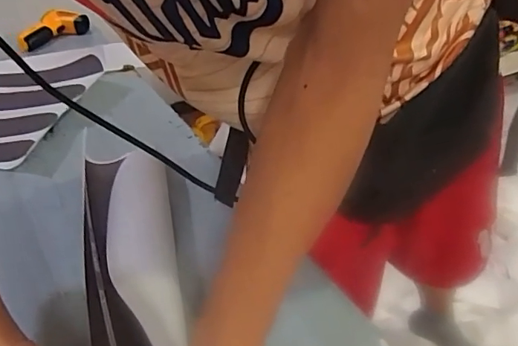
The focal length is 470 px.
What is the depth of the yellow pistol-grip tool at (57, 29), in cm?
97.5
